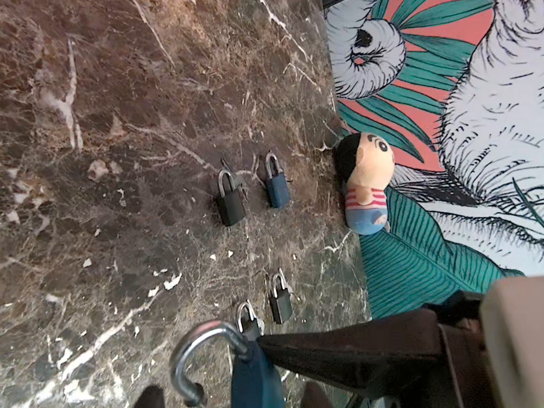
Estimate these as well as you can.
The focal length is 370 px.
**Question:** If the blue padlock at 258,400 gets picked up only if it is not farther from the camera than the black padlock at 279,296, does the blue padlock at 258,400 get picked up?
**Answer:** Yes.

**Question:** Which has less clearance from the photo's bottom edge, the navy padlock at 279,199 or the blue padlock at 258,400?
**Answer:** The blue padlock.

